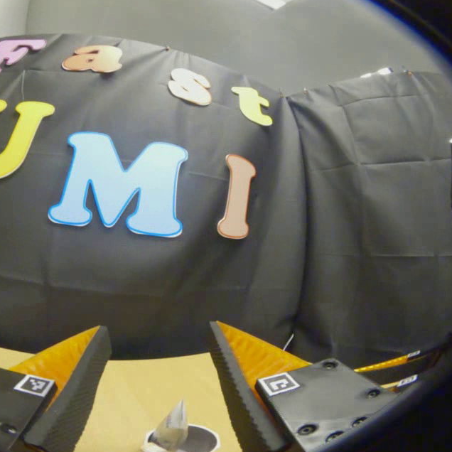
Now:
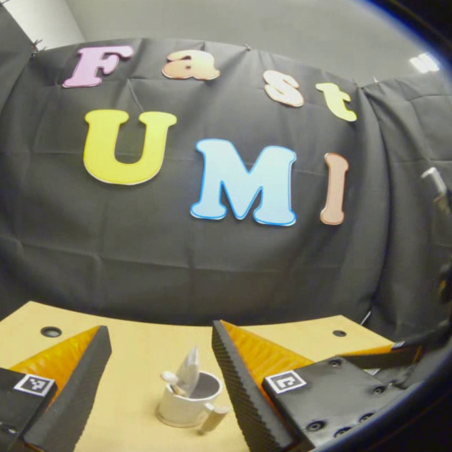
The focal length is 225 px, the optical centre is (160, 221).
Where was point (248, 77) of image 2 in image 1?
[153, 74]
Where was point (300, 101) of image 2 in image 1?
[207, 100]
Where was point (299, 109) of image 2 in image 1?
[204, 107]
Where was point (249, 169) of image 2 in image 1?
[125, 167]
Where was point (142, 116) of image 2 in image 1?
[19, 106]
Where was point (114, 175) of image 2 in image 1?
out of view
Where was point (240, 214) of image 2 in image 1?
[109, 221]
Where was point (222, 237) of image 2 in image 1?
[87, 248]
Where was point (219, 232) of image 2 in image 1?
[83, 241]
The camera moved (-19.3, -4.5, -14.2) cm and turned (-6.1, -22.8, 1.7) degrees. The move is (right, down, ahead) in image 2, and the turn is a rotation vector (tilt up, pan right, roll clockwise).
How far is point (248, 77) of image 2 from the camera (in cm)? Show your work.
In image 1: (153, 74)
Lens distortion: too large to triangulate
Estimated depth ≈ 84.5 cm
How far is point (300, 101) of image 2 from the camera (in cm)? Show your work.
In image 1: (207, 100)
Lens distortion: too large to triangulate
Estimated depth ≈ 83.1 cm
